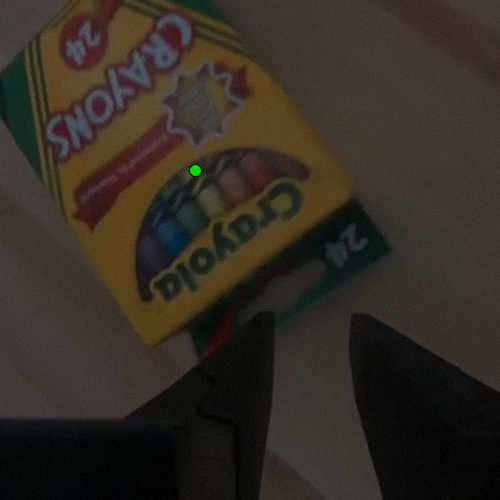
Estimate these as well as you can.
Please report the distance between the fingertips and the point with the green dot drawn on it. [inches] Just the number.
2.1

